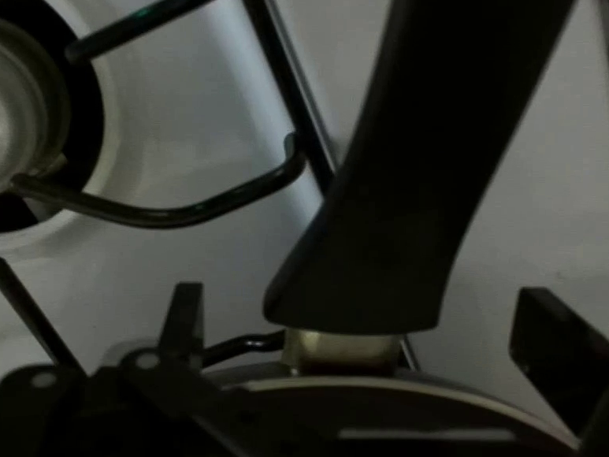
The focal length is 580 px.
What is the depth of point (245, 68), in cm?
21.5
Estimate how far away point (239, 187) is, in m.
0.182
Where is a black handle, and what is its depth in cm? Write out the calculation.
Location: (423, 169)
Edge pixels: (361, 110), (497, 166)
Span in the image = sqrt((497 - 361)^2 + (166 - 110)^2) = 147 px
True span: about 3.2 cm
Distance from the camera = focal length * true span / span in the image = 580 * 3.2 / 147 = 12.6 cm
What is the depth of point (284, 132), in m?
0.221
